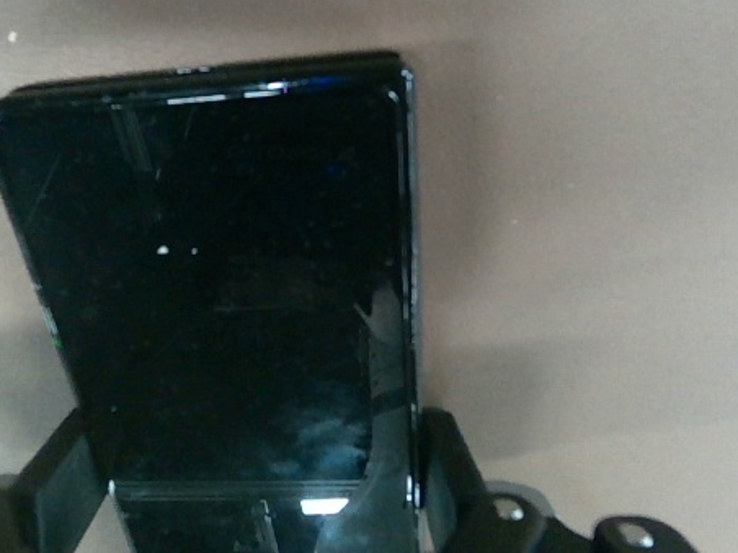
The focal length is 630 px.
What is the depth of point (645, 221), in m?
0.123
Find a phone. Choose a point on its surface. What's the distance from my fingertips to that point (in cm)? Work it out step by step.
Where the fingertips would meet: pixel (269, 433), depth ≈ 16.4 cm
Phone: pixel (214, 224), depth ≈ 10.8 cm
Forward = object depth - fingertip depth = 10.8 - 16.4 = -5.6 cm
Right of the fingertips ≈ -0.6 cm
Down from the fingertips ≈ -5.6 cm
Total distance = sqrt(forward^2 + right^2 + down^2) = sqrt((-5.6)^2 + (-0.6)^2 + (-5.6)^2) = 7.9 cm
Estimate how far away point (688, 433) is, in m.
0.152
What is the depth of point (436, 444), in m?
0.133
